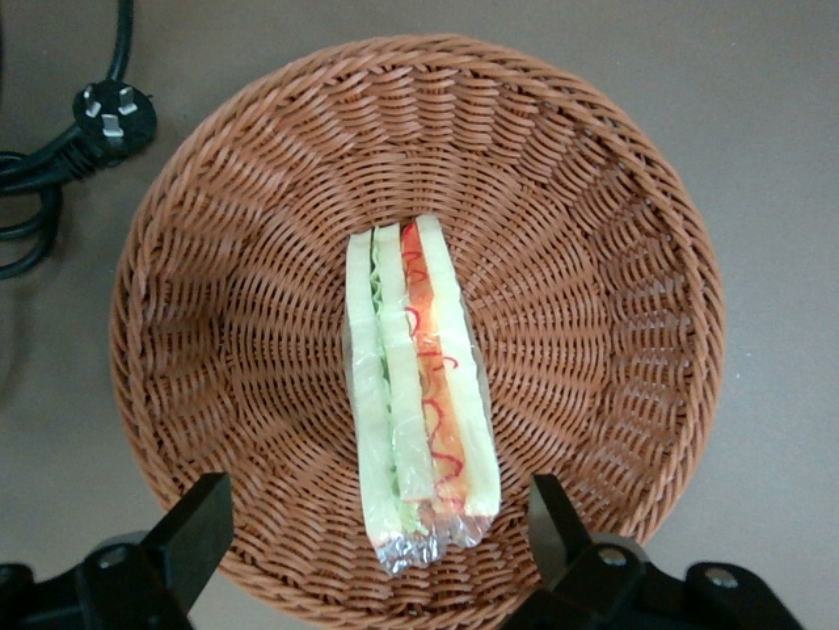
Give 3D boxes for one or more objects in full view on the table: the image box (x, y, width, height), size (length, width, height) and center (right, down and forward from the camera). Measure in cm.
black power plug: [72, 79, 85, 89], [4.1, 3.3, 3.3], [-15.5, -9.9, 26.8] cm

